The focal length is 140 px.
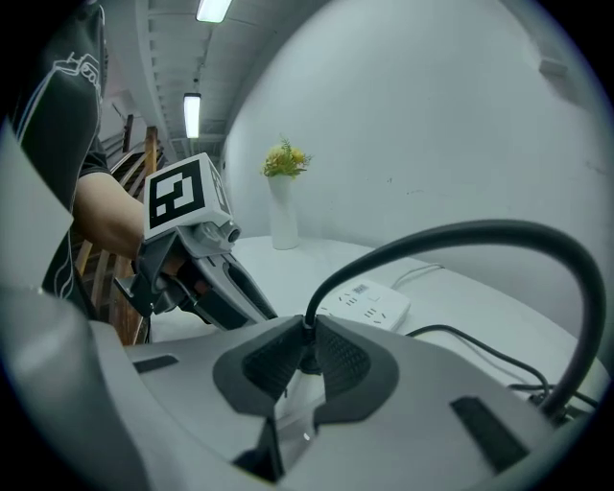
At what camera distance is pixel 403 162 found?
33.9 centimetres

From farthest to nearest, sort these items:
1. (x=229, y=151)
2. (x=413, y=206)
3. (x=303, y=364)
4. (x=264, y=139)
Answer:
(x=229, y=151) > (x=264, y=139) > (x=413, y=206) > (x=303, y=364)

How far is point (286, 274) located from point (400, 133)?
1.669ft

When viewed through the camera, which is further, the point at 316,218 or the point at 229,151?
the point at 229,151

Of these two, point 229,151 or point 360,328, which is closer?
point 360,328

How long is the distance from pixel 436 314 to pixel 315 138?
744 mm

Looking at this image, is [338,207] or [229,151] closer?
[338,207]

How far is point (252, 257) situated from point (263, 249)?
0.069 metres

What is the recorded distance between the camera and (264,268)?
372 millimetres

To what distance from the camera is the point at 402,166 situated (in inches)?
13.57

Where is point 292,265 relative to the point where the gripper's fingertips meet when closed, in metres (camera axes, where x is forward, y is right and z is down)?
(0.275, -0.034, 0.002)

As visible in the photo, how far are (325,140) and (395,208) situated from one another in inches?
16.26

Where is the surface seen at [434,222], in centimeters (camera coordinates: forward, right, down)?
(31.0, 33.5, -6.0)

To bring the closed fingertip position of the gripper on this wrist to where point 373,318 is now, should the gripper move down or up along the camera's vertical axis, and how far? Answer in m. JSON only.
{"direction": "down", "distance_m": 0.033}

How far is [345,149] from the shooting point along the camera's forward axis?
0.477 metres

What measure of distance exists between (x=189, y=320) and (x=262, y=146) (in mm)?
1271

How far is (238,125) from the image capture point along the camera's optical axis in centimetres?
152.8

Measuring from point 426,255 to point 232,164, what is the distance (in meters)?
2.518

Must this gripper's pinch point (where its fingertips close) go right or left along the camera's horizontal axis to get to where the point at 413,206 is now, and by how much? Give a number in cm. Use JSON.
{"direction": "right", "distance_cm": 30.4}

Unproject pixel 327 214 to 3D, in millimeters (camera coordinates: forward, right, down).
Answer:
(619, 88, -132)

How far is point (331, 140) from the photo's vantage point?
0.516 m

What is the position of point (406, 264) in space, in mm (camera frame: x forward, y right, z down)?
(331, 255, 51)

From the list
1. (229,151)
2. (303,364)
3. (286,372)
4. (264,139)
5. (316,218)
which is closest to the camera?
(286,372)

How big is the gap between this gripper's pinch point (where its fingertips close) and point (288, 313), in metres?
0.122

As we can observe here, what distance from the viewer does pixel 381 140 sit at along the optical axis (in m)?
0.369

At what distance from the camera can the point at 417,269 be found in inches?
11.59

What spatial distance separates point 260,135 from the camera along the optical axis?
1.033 meters
